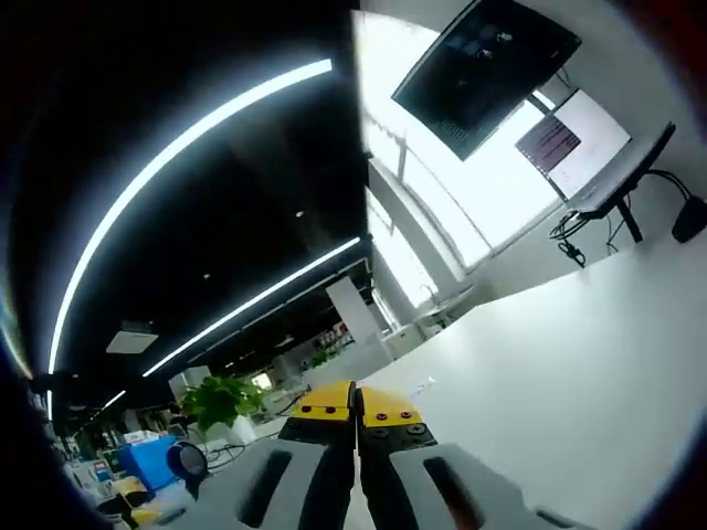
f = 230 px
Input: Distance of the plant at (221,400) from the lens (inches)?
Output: 26.1 inches
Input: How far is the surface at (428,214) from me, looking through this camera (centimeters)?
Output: 221.6 centimeters
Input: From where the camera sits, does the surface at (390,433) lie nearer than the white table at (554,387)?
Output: Yep
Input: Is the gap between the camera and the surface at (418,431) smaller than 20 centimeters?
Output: Yep
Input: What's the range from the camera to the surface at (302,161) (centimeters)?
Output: 224.6 centimeters
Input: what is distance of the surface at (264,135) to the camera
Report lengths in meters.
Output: 1.735 meters
